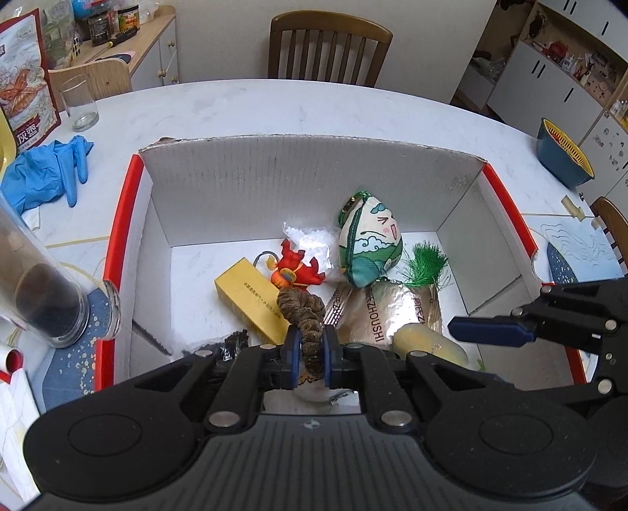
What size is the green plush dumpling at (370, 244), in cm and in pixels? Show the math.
Physical size ≈ 7.1 cm
Endpoints: (370, 194), (370, 285)
Size in the image = 285 - 194 = 91 px
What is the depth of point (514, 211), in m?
0.189
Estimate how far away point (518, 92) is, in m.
1.661
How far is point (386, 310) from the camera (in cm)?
20.4
